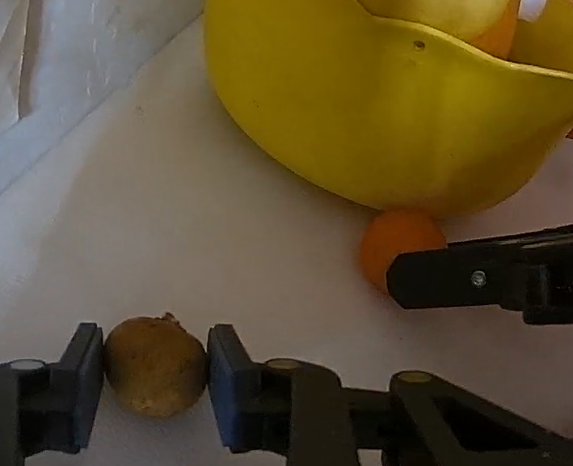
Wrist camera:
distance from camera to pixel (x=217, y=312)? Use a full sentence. Relative to the camera, pixel (x=217, y=312) sits at a depth of 191 millimetres.
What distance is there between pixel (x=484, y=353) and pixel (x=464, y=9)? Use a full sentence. Measured in 3D, the distance from pixel (x=484, y=353) to pixel (x=464, y=9) is 125 millimetres.
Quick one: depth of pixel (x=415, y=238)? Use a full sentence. Pixel (x=415, y=238) is at a depth of 216 millimetres.
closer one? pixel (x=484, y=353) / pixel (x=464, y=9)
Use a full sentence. From the camera's viewpoint, the closer of pixel (x=484, y=353) and pixel (x=464, y=9) is pixel (x=464, y=9).
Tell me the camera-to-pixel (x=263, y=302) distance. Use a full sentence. The range from the camera to pixel (x=263, y=302) is 200 millimetres.
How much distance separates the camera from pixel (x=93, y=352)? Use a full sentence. Along the camera's viewing axis, pixel (x=93, y=352) is 126 millimetres out.
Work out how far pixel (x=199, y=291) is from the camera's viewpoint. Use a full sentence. The camera is separated from pixel (x=199, y=291) by 195 millimetres.
